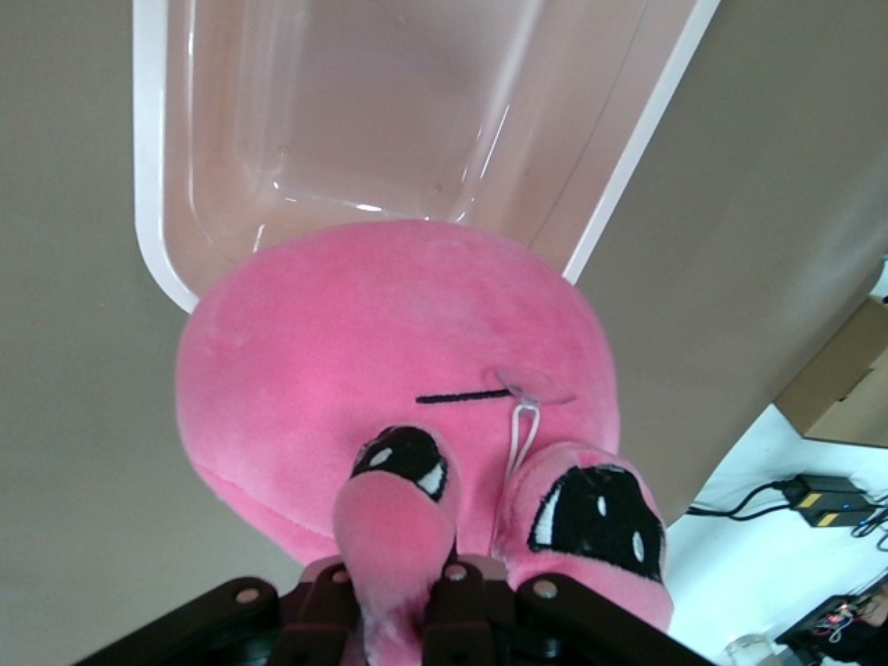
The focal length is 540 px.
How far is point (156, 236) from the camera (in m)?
0.25
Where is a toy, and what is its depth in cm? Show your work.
Location: (396, 387)
Edge pixels: (195, 469), (616, 410)
Size in pixels = sqrt((616 - 195)^2 + (469 - 410)^2) = 425 px
True size: about 16.1 cm
Distance = focal length * true size / size in pixels = 540 * 16.1 / 425 = 20.5 cm
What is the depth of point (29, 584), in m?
0.61
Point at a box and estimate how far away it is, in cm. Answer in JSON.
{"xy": [837, 398], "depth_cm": 60.7}
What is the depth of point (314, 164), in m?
0.39
